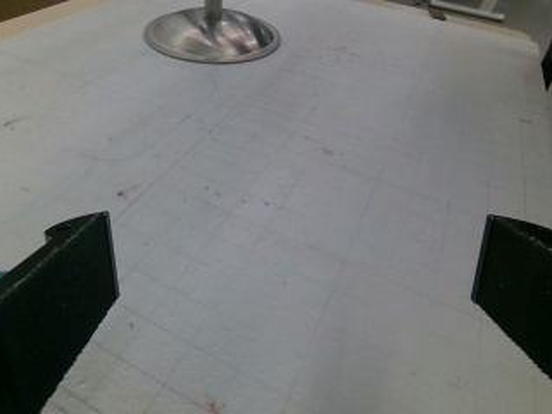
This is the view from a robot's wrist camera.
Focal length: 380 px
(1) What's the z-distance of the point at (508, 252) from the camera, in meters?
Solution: About 0.078 m from the camera.
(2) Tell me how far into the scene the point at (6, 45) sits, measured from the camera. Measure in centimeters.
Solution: Its depth is about 35.5 cm.
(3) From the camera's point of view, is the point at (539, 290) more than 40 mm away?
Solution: yep
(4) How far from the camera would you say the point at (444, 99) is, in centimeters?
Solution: 38.3 cm, roughly.
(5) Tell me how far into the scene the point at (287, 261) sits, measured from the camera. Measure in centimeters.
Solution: Somewhere near 20.7 cm.
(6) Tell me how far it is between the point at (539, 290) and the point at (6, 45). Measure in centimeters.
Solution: That's roughly 45.9 cm.
